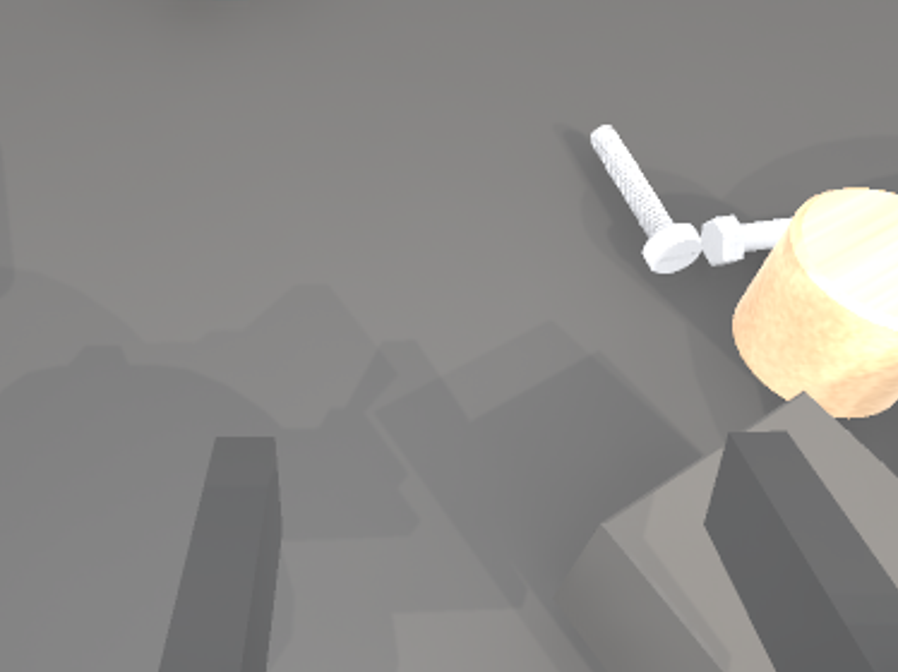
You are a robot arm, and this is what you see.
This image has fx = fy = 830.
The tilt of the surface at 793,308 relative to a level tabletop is 90 deg.
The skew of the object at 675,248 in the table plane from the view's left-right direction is 73 deg.
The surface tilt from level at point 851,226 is 0 deg.
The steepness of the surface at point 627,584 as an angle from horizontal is 90 deg.
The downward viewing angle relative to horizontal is 53 deg.
